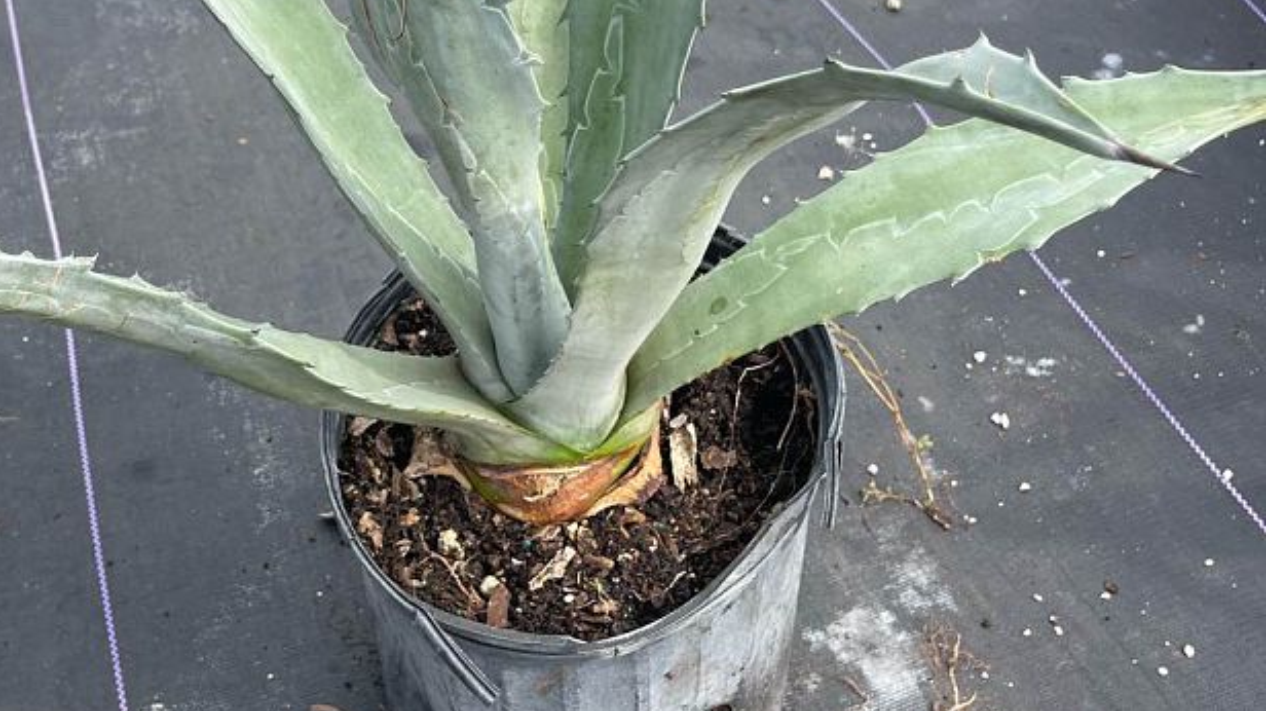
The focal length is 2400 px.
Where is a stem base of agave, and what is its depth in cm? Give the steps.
Position in the image: (574, 481)
Edges: (483, 500), (660, 463)
Span in the image = sqrt((660 - 483)**2 + (500 - 463)**2) = 181 px
True span ~ 8.9 cm
Depth = focal length * true span / span in the image = 2400 * 8.9 / 181 = 118.0 cm
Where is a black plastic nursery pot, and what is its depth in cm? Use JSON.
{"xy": [613, 693], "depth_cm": 113.4}
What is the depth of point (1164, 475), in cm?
142.5
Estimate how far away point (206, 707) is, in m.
1.34
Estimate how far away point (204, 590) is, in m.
1.40
